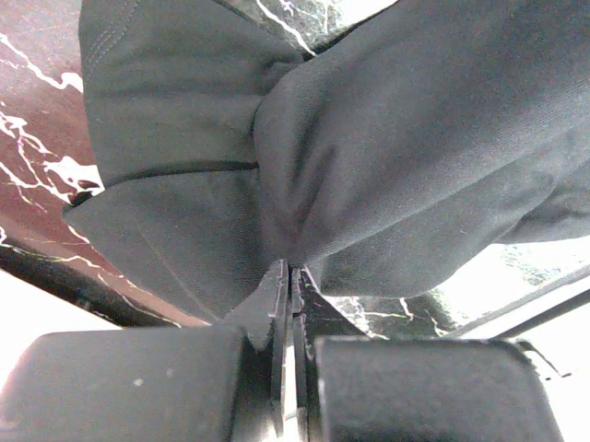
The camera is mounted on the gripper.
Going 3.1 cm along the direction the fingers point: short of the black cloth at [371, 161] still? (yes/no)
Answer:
yes
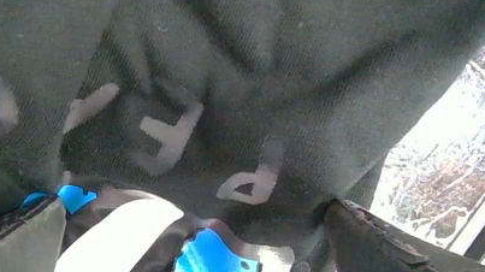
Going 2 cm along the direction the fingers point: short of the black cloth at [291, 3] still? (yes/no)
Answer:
yes
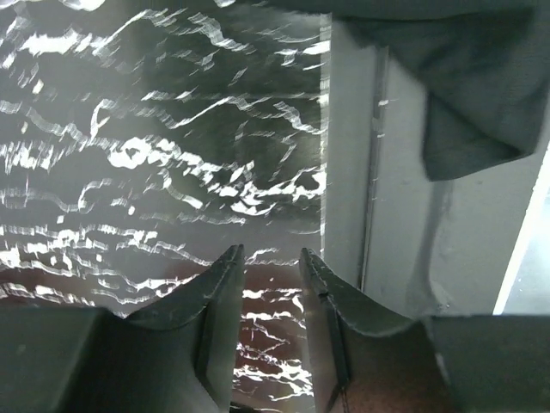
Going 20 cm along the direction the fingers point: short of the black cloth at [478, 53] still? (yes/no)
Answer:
no
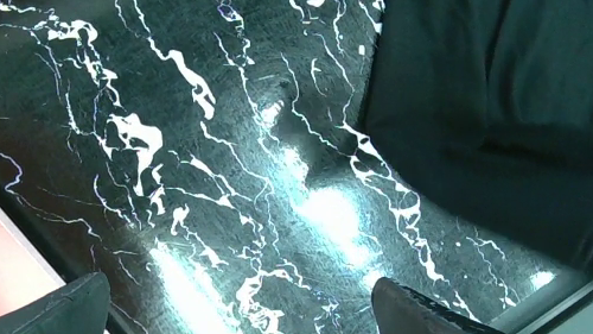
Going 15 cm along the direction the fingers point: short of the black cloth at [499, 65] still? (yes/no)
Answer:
yes
